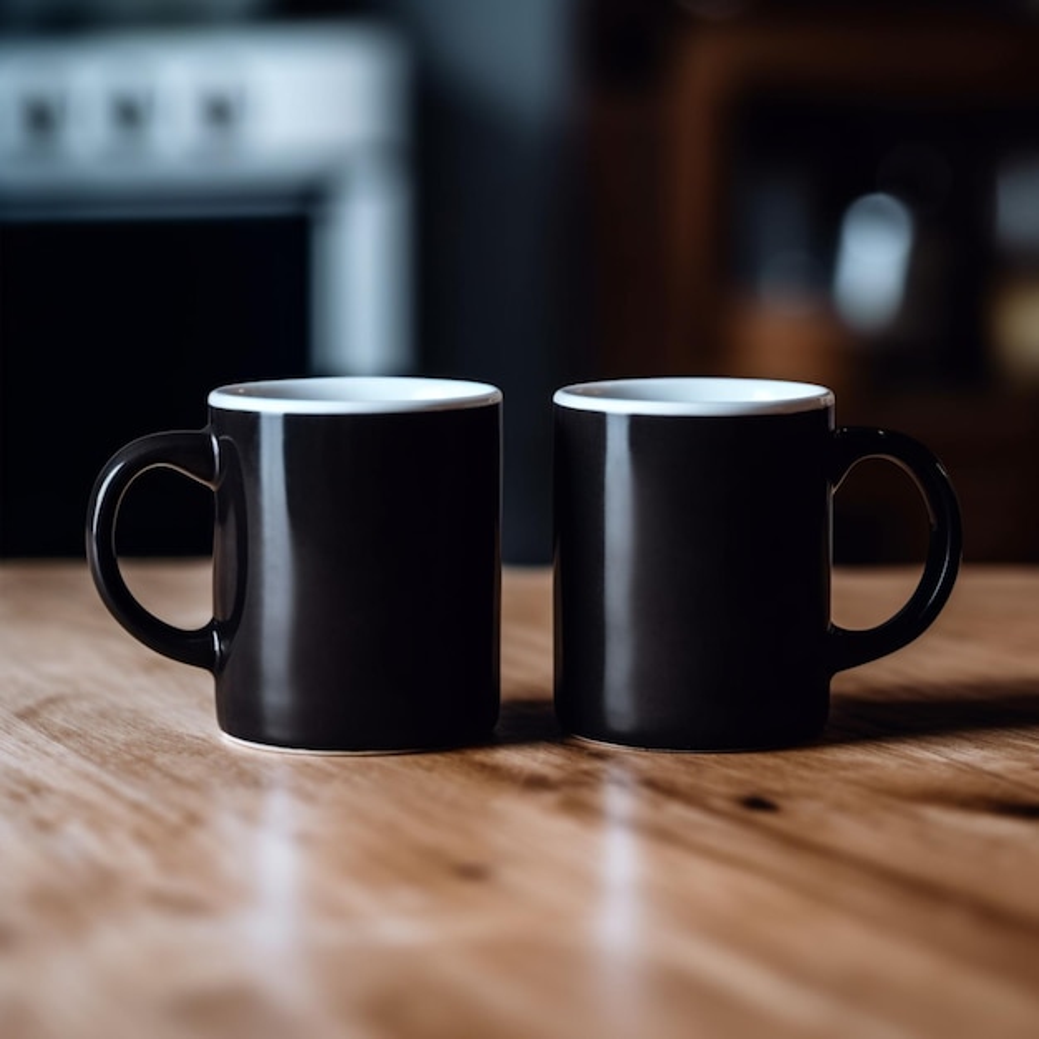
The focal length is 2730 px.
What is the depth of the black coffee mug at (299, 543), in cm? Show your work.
Endpoints: (88, 564), (500, 564)
Actual span ≈ 11.1 cm
Span in pixels = 500 - 88 = 412 px
Depth = focal length × actual span / span in pixels = 2730 × 11.1 / 412 = 73.6 cm
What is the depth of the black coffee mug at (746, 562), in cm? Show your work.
Endpoints: (553, 562), (959, 562)
Actual span ≈ 11.0 cm
Span in pixels = 959 - 553 = 406 px
Depth = focal length × actual span / span in pixels = 2730 × 11.0 / 406 = 74.0 cm
